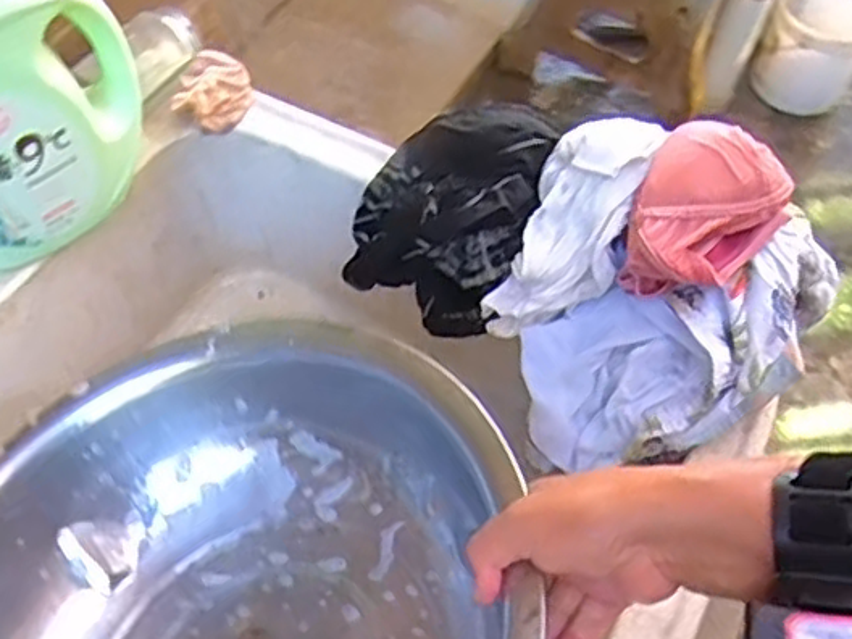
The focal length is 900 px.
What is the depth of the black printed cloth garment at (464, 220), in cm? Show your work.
Endpoints: (526, 105), (429, 334)
Real size ≈ 18.8 cm
Size in the image = √((526 - 429)² + (334 - 105)²) = 249 px
Depth = focal length × real size / size in the image = 900 × 18.8 / 249 = 68.0 cm
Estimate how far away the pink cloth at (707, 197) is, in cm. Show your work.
Endpoints: (628, 217), (791, 217)
Real size ≈ 10.6 cm
Size in the image = 791 - 628 = 163 px
Depth = focal length × real size / size in the image = 900 × 10.6 / 163 = 58.5 cm
